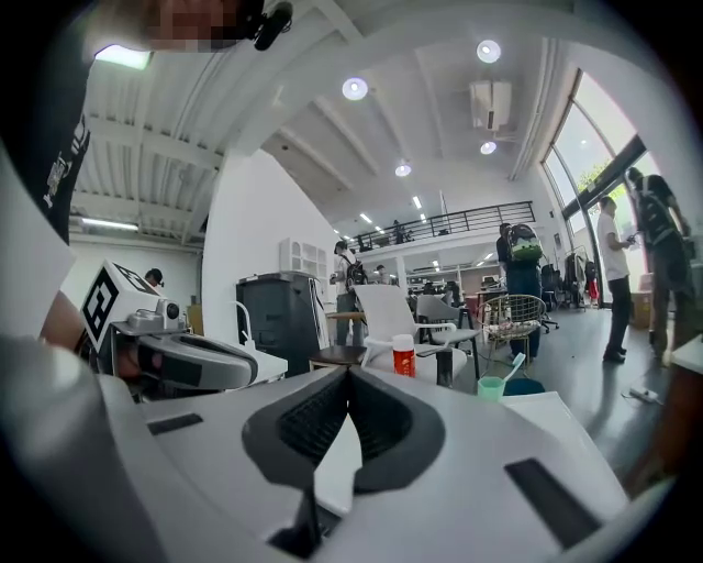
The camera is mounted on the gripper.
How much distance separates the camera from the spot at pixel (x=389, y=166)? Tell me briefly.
It's 16.7 feet away.
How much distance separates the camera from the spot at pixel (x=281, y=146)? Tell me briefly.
It's 13.2 feet away.
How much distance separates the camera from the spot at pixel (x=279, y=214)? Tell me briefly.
It's 8.7 feet away.
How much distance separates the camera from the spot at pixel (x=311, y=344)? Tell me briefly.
It's 4.2 feet away.
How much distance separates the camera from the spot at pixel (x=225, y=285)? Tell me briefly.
It's 3.8 feet away.
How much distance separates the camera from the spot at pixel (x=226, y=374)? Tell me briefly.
It's 0.3 feet away.
